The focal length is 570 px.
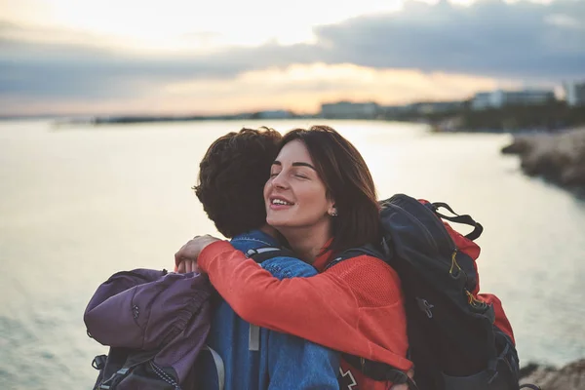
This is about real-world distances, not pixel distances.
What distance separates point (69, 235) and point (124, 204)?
20.1 ft

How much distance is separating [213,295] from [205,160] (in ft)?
1.94

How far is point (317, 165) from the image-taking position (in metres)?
2.35

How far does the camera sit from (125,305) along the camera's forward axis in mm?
2039

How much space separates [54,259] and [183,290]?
35.6 ft

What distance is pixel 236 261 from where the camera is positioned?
81.6 inches

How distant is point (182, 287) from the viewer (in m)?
2.13

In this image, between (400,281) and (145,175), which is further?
(145,175)

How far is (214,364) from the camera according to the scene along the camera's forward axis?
2.15 m

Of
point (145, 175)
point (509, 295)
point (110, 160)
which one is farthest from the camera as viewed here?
point (110, 160)

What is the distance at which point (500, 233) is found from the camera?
1366 cm

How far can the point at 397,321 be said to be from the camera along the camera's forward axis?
219cm

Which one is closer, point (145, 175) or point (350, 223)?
point (350, 223)

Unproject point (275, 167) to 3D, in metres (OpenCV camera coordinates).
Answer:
(-0.07, -0.12, 2.42)

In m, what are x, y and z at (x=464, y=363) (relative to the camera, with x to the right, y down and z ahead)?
(0.71, 0.69, 2.35)

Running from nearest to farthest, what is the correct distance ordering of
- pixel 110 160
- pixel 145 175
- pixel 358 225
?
pixel 358 225 → pixel 145 175 → pixel 110 160

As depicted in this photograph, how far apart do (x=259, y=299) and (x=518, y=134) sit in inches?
3244

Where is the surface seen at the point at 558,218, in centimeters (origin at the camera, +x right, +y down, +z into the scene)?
(706, 63, 1517)

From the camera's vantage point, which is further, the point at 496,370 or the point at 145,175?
the point at 145,175

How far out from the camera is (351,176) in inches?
93.5

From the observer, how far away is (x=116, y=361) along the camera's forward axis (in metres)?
2.12

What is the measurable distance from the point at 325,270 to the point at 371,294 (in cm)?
27

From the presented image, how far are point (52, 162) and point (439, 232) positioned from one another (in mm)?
46603
